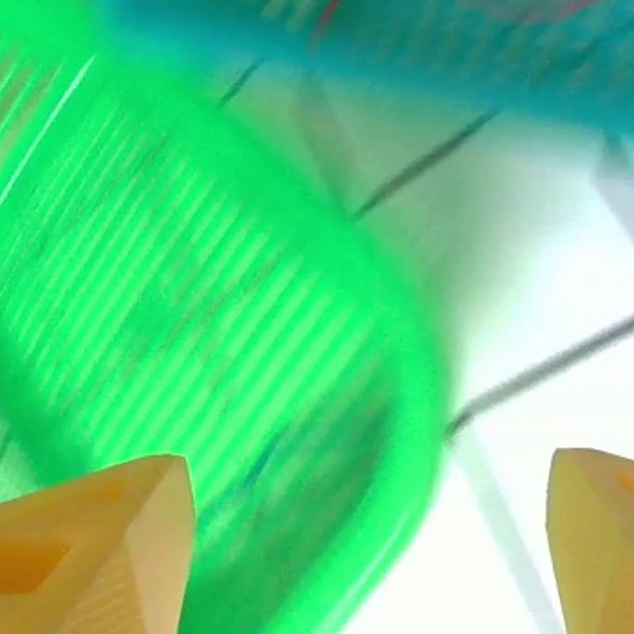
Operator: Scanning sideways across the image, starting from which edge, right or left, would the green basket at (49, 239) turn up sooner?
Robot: left
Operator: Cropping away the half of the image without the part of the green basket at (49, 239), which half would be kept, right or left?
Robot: left
